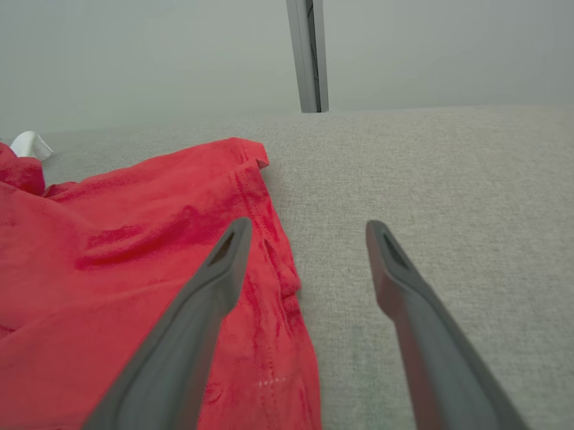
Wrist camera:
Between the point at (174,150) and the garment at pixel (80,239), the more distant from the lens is the point at (174,150).
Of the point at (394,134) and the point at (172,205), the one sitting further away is the point at (394,134).
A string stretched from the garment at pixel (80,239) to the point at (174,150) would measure 13.6cm.
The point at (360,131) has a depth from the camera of 29.6cm.
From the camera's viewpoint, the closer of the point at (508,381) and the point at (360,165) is the point at (508,381).
